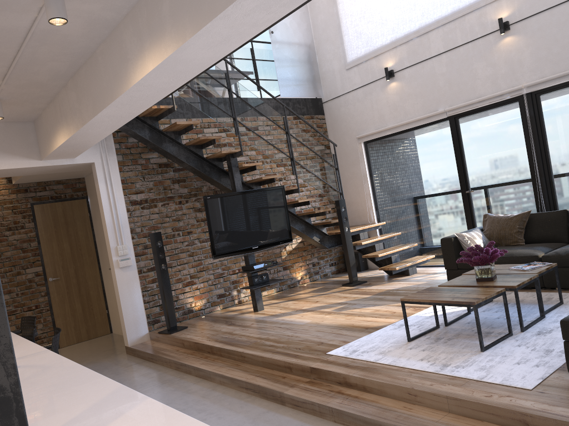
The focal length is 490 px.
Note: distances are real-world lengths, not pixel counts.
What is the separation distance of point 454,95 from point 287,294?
11.6 feet

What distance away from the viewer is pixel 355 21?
750 centimetres

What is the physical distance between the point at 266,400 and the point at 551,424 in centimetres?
201

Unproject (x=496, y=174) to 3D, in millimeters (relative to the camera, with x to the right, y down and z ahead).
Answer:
(2693, -587, 6260)

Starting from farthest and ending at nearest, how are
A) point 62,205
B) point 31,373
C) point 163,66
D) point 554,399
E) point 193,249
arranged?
1. point 62,205
2. point 193,249
3. point 163,66
4. point 554,399
5. point 31,373

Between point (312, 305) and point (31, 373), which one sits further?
point (312, 305)

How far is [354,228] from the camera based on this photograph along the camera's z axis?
7.45 metres

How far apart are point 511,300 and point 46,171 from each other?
5.33 meters

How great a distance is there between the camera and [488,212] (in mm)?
6415

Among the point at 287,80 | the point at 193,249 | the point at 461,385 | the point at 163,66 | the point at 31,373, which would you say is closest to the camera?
the point at 31,373

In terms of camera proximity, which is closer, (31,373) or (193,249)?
(31,373)

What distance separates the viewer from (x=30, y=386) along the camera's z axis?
1876 mm

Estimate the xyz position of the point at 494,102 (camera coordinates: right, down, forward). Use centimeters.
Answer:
(259, -146, 609)

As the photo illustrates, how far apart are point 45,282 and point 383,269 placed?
15.7 feet

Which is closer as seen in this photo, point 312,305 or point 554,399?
point 554,399

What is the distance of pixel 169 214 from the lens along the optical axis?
6.42 metres

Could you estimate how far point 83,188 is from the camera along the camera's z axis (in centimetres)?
749

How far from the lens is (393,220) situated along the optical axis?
7616 millimetres

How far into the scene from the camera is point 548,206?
18.9 ft

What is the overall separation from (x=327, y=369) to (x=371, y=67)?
206 inches

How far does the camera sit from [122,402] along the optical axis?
1.51 meters

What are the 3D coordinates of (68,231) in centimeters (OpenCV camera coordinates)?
(-319, 16, 729)

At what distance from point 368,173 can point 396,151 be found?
2.07 feet
